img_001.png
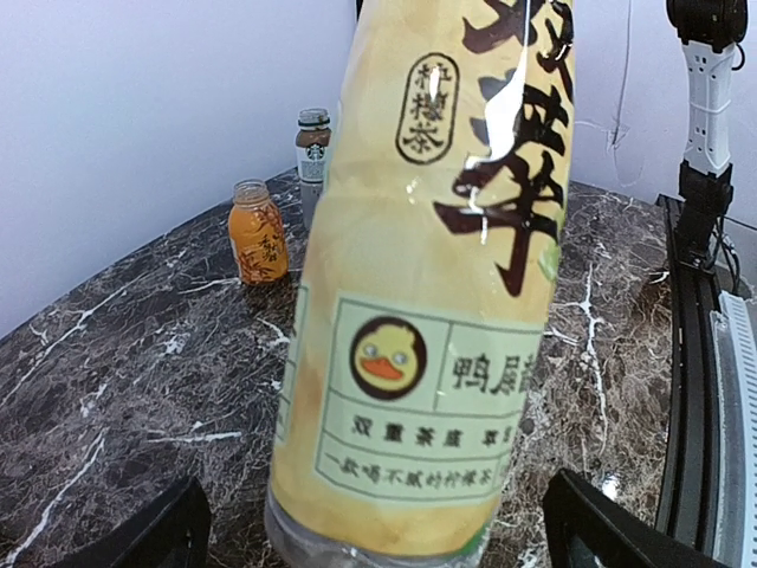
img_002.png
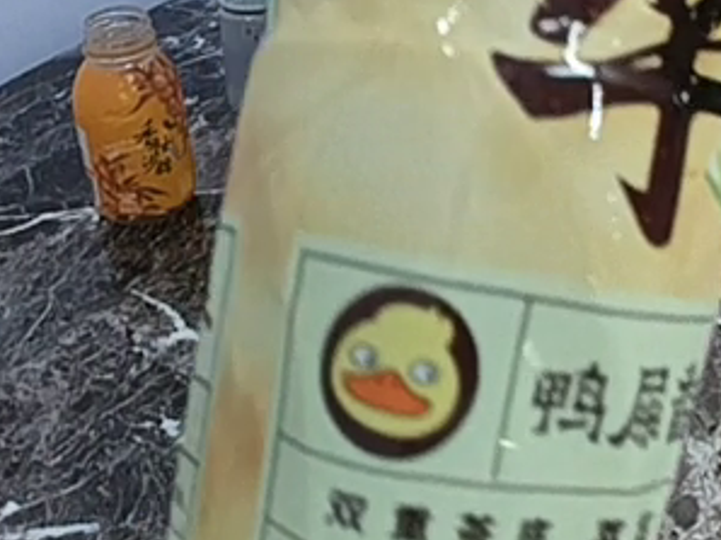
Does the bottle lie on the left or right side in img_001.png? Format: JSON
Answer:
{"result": "left"}
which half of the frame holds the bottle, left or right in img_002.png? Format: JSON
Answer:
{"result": "left"}
